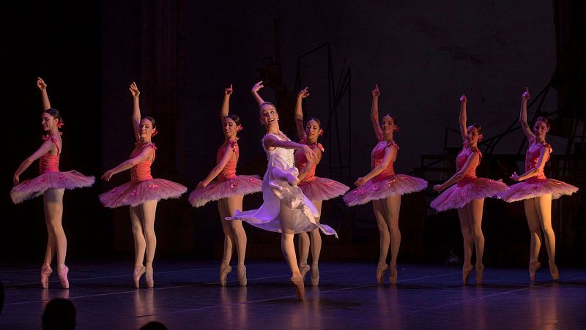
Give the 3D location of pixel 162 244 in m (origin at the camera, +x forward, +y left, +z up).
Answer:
(22.91, 1.80, -1.10)

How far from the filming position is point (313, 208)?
37.9ft

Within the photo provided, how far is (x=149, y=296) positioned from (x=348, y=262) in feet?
24.7

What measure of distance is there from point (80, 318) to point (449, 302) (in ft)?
8.91

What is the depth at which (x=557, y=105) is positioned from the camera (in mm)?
23141

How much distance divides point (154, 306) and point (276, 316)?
4.33 ft

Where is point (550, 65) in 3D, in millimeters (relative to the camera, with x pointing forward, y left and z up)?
(22969, -3574, 1383)

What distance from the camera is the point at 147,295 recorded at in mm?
12062

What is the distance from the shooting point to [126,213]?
23.1 meters

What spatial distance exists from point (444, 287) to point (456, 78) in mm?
10435

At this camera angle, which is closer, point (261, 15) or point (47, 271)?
point (47, 271)

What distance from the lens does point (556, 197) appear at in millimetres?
14023

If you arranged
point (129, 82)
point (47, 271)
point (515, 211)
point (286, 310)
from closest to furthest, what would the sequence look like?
point (286, 310)
point (47, 271)
point (515, 211)
point (129, 82)

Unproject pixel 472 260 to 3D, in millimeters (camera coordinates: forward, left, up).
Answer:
(18937, -2050, -1090)

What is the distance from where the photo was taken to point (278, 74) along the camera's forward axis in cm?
2283

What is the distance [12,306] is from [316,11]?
1443cm

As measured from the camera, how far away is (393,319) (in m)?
9.51

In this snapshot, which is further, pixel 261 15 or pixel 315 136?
pixel 261 15

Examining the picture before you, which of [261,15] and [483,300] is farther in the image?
[261,15]

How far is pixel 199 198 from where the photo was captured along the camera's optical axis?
13.6 meters

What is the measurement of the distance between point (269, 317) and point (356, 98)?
47.5 feet

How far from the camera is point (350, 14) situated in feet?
79.8

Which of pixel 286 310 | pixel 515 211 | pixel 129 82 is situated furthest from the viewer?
pixel 129 82
